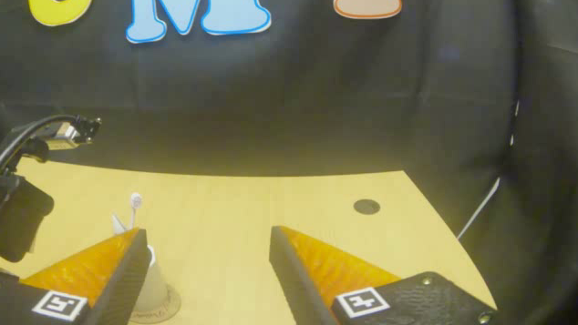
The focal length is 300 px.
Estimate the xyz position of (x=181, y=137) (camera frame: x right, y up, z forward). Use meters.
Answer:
(-0.250, 0.064, 0.649)

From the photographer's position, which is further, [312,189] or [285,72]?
[312,189]

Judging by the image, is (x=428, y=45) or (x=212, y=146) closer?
(x=428, y=45)

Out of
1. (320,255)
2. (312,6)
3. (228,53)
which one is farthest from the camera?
(228,53)

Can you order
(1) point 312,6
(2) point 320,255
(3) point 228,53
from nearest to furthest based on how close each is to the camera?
(2) point 320,255 < (1) point 312,6 < (3) point 228,53

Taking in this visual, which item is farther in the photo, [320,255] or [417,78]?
[417,78]

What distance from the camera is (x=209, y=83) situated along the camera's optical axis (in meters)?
0.578

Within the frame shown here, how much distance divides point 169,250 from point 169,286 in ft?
0.317

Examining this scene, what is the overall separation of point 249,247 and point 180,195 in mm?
236

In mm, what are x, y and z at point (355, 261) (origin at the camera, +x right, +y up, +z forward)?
(32, -51, 123)

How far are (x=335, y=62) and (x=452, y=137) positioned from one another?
0.336 meters

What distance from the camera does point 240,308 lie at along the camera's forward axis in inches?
12.80

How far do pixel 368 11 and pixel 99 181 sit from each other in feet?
2.443

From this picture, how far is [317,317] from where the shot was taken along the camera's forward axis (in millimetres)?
87

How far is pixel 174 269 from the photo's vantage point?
38.1 centimetres

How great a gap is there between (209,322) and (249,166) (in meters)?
0.440

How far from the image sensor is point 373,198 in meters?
0.587

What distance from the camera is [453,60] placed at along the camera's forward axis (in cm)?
52.0

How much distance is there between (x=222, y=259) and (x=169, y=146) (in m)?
0.384

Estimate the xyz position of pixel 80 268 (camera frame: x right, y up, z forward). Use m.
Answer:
(-0.079, -0.055, 0.091)

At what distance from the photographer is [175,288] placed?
343mm

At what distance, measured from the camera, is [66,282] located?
0.078m

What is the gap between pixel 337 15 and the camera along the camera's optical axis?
488 millimetres
